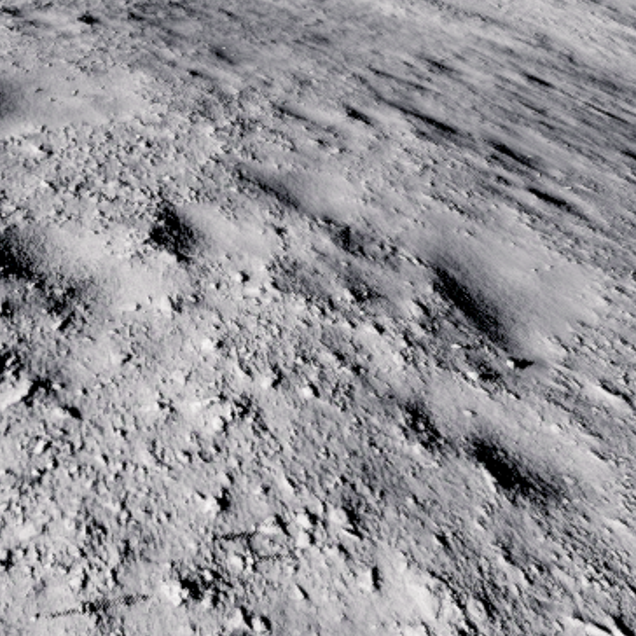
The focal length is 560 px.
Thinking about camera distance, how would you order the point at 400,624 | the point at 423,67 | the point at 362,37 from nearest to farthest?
the point at 400,624 < the point at 423,67 < the point at 362,37

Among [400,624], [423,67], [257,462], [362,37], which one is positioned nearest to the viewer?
[400,624]

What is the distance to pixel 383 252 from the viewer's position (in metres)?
4.04

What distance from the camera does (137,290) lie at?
9.70 feet

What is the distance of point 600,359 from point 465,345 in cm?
89

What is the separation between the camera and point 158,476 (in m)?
2.12

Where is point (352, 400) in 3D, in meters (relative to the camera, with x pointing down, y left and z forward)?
(0.39, -0.14, 2.74)

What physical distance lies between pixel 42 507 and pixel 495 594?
165 centimetres

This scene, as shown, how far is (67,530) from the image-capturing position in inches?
72.8

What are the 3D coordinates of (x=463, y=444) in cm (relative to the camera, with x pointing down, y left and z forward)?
(58, -65, 273)

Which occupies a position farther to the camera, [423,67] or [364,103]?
[423,67]

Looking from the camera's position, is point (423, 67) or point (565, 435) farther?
point (423, 67)

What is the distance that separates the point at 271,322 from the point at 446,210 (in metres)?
2.53

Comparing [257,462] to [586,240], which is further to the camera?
[586,240]

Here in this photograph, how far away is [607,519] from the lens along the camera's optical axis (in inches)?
103

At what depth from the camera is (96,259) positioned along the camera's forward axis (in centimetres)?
309

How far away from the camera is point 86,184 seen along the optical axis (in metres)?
3.73

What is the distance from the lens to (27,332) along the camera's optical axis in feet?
8.19

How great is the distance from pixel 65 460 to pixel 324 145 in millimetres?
4316

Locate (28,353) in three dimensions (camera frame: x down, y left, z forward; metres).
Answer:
(0.16, 1.33, 2.40)

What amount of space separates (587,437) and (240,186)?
2830 mm

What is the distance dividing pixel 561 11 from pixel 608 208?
989 inches

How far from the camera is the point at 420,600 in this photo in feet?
6.73
